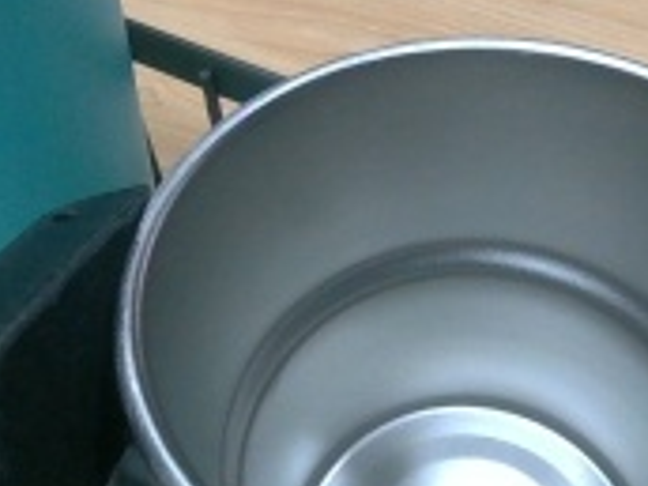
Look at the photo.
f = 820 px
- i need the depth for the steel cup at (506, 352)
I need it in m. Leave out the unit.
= 0.129
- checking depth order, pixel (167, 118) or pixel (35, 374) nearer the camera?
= pixel (35, 374)
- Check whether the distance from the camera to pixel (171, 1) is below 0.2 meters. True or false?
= False
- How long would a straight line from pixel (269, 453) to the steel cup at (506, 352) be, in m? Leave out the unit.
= 0.040
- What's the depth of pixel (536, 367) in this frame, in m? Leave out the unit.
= 0.127
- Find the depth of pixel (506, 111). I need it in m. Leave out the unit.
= 0.106
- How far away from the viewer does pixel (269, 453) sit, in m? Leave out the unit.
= 0.120
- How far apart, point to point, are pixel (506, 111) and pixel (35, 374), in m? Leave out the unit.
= 0.067
